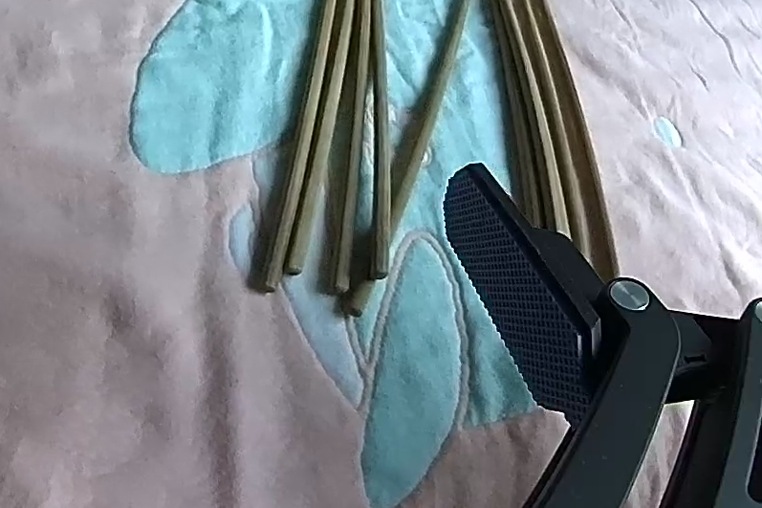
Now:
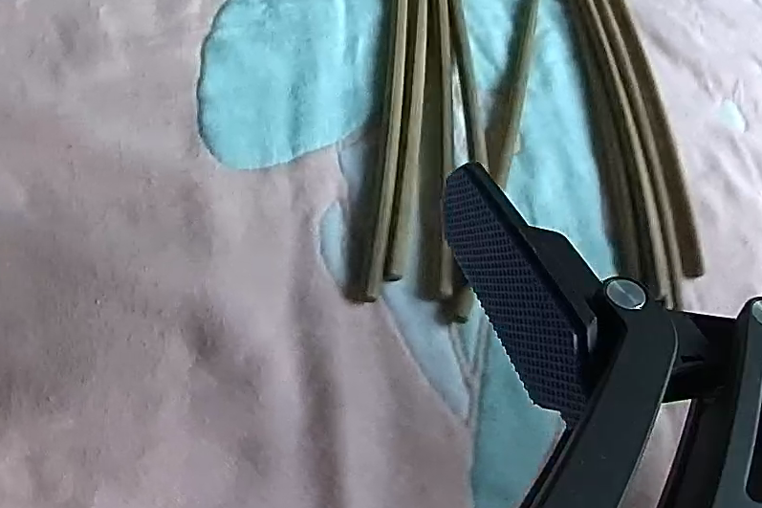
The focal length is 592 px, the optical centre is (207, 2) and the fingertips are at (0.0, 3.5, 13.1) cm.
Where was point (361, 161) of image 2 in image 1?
[273, 169]
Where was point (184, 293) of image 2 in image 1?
[104, 275]
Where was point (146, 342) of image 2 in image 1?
[69, 315]
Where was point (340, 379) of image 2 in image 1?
[238, 358]
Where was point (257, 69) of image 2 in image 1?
[186, 87]
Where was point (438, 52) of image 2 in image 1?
[355, 73]
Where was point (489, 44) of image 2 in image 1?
[408, 66]
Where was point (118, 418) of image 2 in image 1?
[41, 378]
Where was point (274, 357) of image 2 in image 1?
[179, 335]
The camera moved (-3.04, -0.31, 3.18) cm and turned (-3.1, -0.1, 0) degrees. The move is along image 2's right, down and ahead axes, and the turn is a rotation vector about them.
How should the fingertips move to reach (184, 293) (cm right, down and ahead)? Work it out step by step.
In image 1: (104, 275)
Lens distortion: too large to triangulate
Depth ≈ 17.4 cm
Right of the camera ≈ -0.8 cm
Down from the camera ≈ 9.4 cm
Offset = (right, down, depth) − fingertips = (-0.8, 9.4, 17.4) − (0.0, 3.5, 13.1) = (-0.8, 5.9, 4.3) cm
Between the fingers? no
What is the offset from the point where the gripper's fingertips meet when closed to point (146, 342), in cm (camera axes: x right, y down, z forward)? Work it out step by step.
In image 1: (69, 315)
Lens distortion: too large to triangulate
Depth ≈ 16.1 cm
Right of the camera ≈ -1.9 cm
Down from the camera ≈ 10.5 cm
Offset = (right, down, depth) − fingertips = (-1.9, 10.5, 16.1) − (0.0, 3.5, 13.1) = (-1.9, 7.0, 3.0) cm
Between the fingers? no
